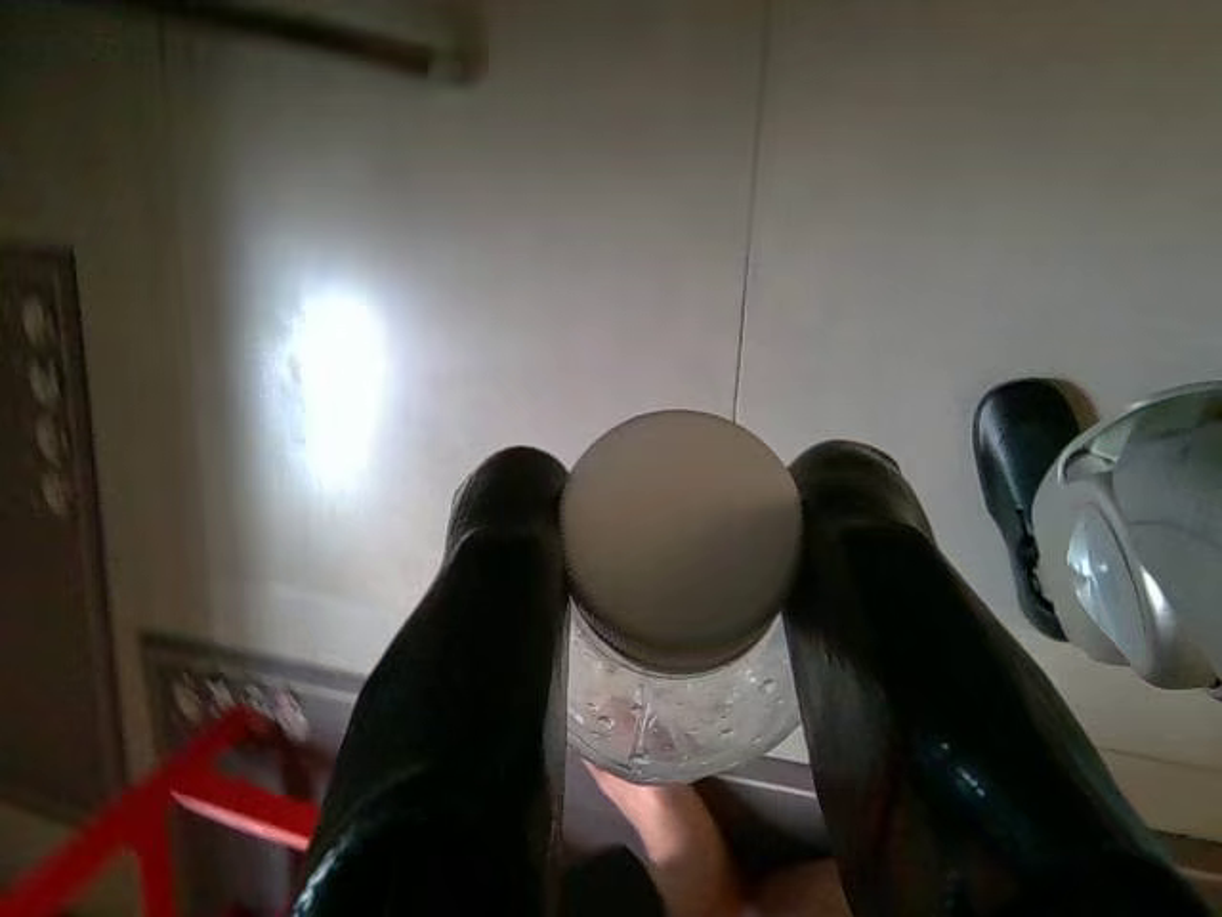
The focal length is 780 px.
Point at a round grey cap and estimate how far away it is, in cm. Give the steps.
Pixel: (680, 511)
Endpoints: (681, 411), (681, 671)
Size in pixels = 671 - 411 = 260 px
Physical size ≈ 2.9 cm
Distance = focal length × physical size / size in pixels = 780 × 2.9 / 260 = 8.7 cm
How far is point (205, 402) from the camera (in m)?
0.866
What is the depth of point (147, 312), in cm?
87.0
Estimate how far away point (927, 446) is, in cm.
60.8
